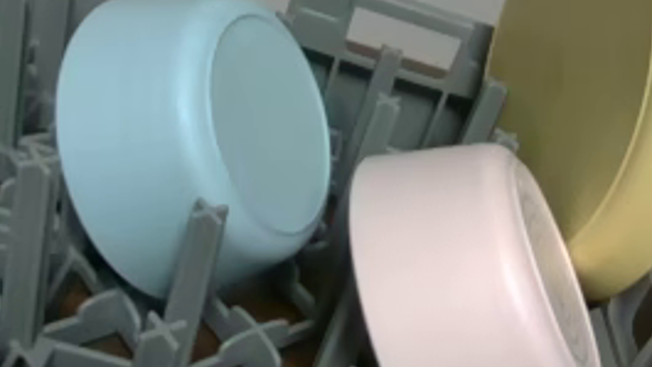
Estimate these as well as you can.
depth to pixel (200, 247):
25.6 cm
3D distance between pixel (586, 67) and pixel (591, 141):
3.1 cm
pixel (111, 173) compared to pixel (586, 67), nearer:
Pixel (111, 173)
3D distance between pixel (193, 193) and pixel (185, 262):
2.3 cm
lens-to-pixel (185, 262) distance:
25.9 cm
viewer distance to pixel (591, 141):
30.2 cm
